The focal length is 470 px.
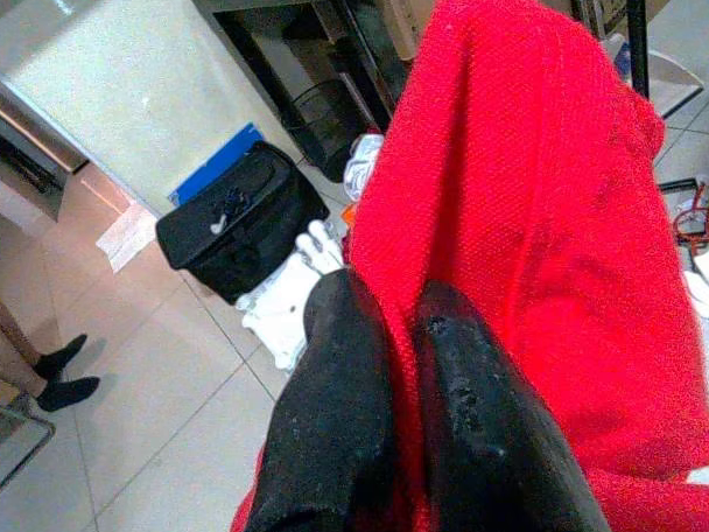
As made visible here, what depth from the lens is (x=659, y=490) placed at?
8.6 cm

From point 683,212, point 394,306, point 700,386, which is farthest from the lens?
point 683,212

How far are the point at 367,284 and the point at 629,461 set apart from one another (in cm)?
6.8

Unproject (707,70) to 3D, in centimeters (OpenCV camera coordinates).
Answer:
(78.2, -43.3, 102.9)

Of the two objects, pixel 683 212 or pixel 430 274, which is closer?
pixel 430 274

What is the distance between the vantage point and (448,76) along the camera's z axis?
9.6 cm

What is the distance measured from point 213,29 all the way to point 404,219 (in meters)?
1.45

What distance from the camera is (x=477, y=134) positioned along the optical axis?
0.10m

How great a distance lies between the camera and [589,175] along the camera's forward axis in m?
0.10

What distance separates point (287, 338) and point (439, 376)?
1118 millimetres

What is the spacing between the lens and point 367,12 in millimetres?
906

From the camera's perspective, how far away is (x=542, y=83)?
96 millimetres

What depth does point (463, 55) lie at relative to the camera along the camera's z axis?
9.7cm

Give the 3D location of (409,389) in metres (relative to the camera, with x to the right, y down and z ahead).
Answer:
(0.008, 0.019, 0.072)

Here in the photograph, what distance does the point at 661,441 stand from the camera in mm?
99

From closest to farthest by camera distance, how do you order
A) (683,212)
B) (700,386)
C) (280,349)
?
(700,386) → (683,212) → (280,349)

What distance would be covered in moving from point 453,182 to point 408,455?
0.181 ft

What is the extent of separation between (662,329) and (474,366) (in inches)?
2.82

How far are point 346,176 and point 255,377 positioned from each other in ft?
1.92

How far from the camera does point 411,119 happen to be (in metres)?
0.10

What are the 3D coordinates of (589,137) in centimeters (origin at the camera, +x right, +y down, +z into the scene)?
(4.9, -2.7, 9.7)

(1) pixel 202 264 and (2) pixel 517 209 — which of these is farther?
(1) pixel 202 264

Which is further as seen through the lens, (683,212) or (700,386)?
(683,212)
